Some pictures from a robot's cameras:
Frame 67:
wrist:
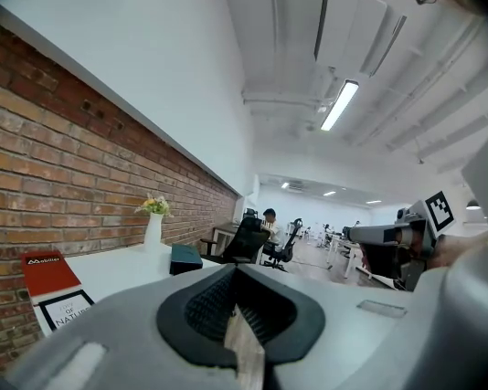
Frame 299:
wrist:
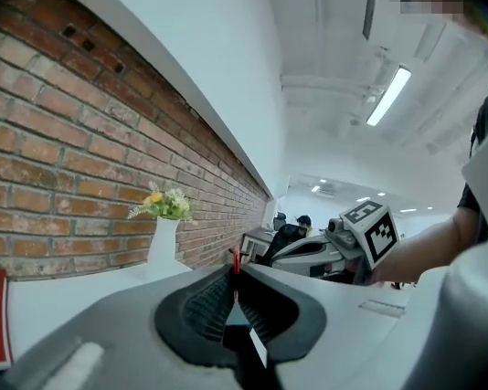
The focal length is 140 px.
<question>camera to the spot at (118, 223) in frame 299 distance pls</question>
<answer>approximately 35 centimetres</answer>
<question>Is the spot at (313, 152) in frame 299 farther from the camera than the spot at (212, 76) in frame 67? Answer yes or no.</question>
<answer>yes</answer>
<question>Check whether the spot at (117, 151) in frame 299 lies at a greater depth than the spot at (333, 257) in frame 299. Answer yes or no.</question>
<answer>yes</answer>
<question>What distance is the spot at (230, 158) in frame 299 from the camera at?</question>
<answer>approximately 102 centimetres</answer>
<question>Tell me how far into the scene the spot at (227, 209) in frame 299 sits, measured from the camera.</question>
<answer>approximately 115 centimetres</answer>
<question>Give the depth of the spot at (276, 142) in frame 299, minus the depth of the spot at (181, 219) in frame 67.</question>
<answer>69 centimetres</answer>
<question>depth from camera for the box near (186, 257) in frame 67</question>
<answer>approximately 60 centimetres</answer>
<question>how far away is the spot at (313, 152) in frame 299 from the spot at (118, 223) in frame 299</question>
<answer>approximately 349 centimetres</answer>
